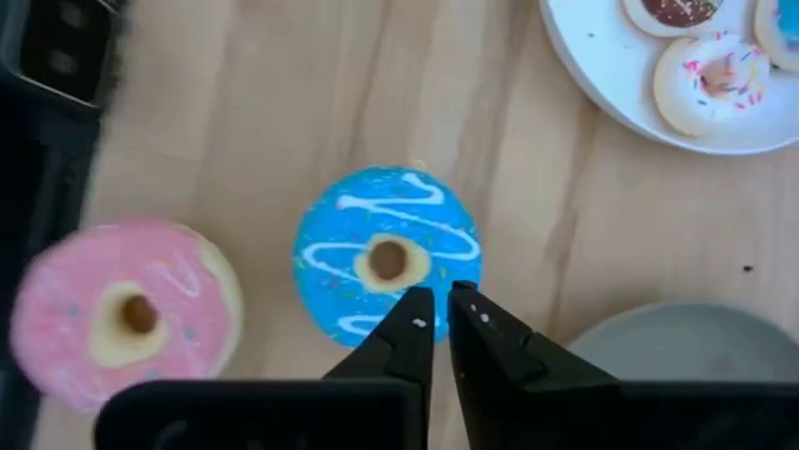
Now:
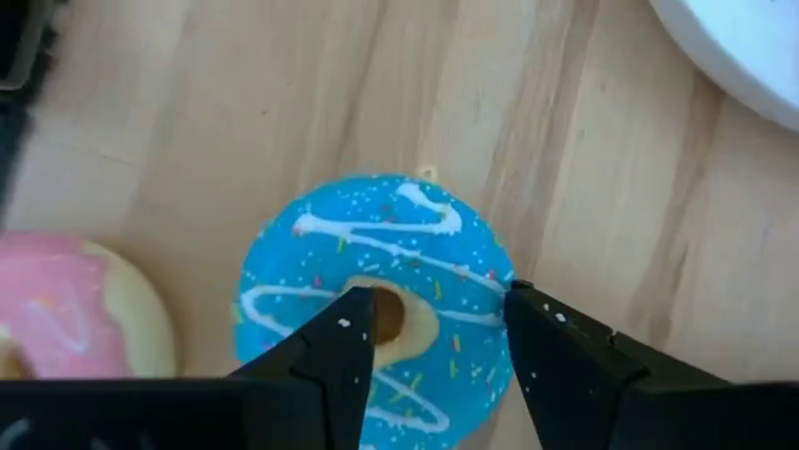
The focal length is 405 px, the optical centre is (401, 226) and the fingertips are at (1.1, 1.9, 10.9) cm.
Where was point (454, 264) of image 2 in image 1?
[439, 223]
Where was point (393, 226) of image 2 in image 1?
[401, 201]
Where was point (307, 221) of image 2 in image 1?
[347, 200]
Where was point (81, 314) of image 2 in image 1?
[191, 270]
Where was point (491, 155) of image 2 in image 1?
[457, 149]
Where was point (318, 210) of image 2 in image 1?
[354, 192]
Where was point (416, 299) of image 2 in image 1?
[416, 246]
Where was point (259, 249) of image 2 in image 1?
[312, 219]
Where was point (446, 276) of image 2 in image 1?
[435, 231]
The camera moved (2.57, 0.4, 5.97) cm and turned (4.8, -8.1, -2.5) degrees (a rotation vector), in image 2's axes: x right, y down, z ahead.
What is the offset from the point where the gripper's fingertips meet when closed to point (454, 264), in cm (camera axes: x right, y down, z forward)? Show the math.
Same point in image 1: (439, 223)
Lens distortion: small
With the camera's turn undone = (439, 223) rotated by (-4.8, 8.1, 2.5) degrees = (498, 260)
Shift in x = 498 - 454 = 44 px
Pixels from centre = 498 - 401 = 97 px
Depth = (focal length * move right - pixels from centre * move ahead) / shift = (405 * 2.57 - 97 * 5.97) / 44 = (1040.85 - 579.09) / 44 = 461.76 / 44 = 10.5 cm
Right of the camera = (x - centre x) * depth / focal length = (454 - 401) * 10.5 / 405 = 1.4 cm
Down from the camera = (y - centre y) * depth / focal length = (264 - 226) * 10.5 / 405 = 1.0 cm
From the fingertips = (right, down, depth) - fingertips = (1.4, 1.0, 10.5) - (1.1, 1.9, 10.9) = (0.3, -0.9, -0.4) cm
If I closed now, would that point be between the fingertips? yes
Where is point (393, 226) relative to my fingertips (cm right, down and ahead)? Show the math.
Same point in image 1: (401, 201)
Lens distortion: small
With the camera's turn undone = (401, 201) rotated by (-4.8, 8.1, 2.5) degrees = (459, 236)
Shift in x = 459 - 393 = 66 px
Pixels from centre = 459 - 401 = 58 px
Depth = (focal length * move right - pixels from centre * move ahead) / shift = (405 * 2.57 - 58 * 5.97) / 66 = (1040.85 - 346.26) / 66 = 694.59 / 66 = 10.5 cm
Right of the camera = (x - centre x) * depth / focal length = (393 - 401) * 10.5 / 405 = -0.2 cm
Down from the camera = (y - centre y) * depth / focal length = (226 - 226) * 10.5 / 405 = 0.0 cm
From the fingertips = (right, down, depth) - fingertips = (-0.2, 0.0, 10.5) - (1.1, 1.9, 10.9) = (-1.3, -1.9, -0.4) cm
If I closed now, would that point be between the fingertips? no
